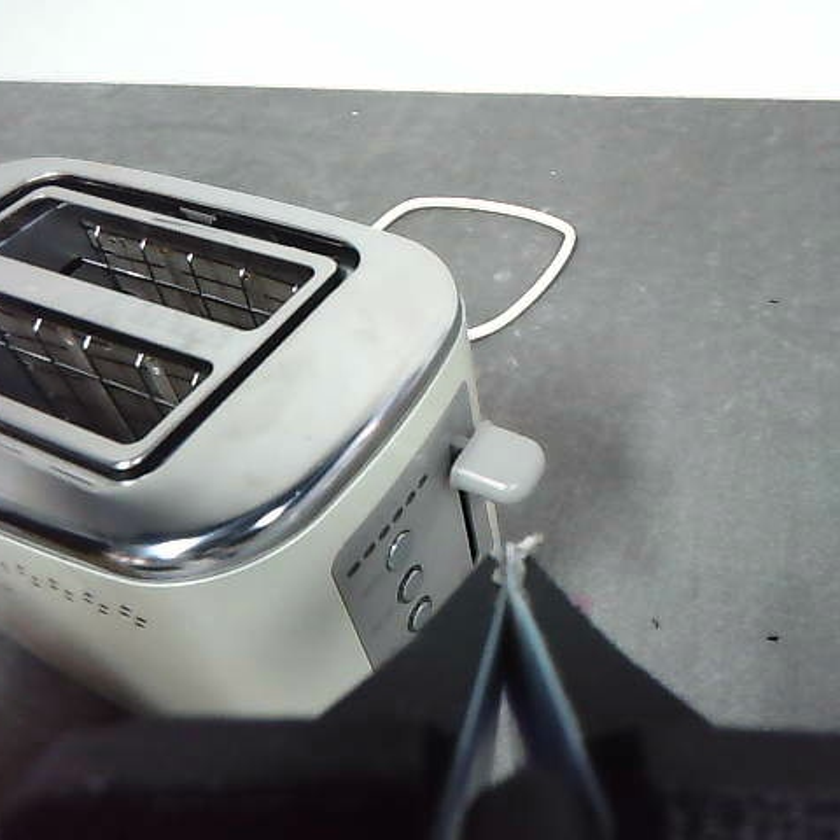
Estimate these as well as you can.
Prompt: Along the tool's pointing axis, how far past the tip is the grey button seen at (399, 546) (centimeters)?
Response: The fingertips would come level with the grey button seen at (399, 546) after a forward move of 11.4 cm.

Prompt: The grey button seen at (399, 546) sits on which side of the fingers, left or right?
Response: Relative to my fingers, the grey button seen at (399, 546) is on my left.

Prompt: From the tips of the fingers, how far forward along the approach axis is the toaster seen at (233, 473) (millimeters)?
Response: The fingertips would come level with the toaster seen at (233, 473) after a forward move of 82 mm.

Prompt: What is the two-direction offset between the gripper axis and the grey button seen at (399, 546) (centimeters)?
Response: The alignment correction needed for the grey button seen at (399, 546) in the gripper frame is 4.0 cm to the left and 6.3 cm down.

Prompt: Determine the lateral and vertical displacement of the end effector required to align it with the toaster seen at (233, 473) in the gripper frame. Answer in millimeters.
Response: The sideways and vertical offset from the gripper's axis to the toaster seen at (233, 473) is 79 mm to the left and 20 mm down.

